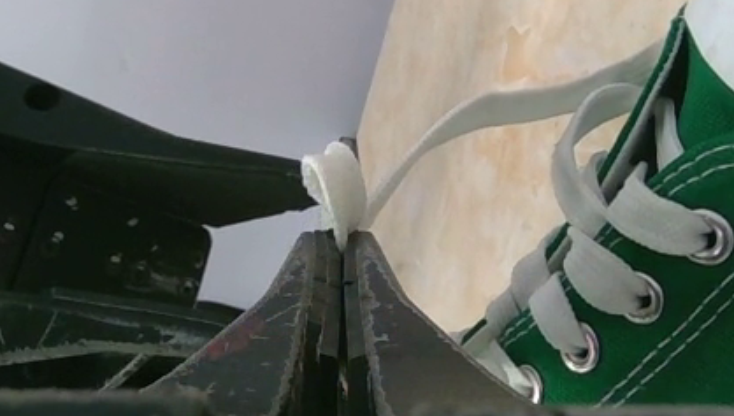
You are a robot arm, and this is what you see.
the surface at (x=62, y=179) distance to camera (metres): 0.199
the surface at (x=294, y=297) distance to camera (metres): 0.106
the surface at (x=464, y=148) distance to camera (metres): 0.422
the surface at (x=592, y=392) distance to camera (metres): 0.151
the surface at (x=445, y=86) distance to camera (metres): 0.478
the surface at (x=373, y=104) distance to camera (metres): 0.699
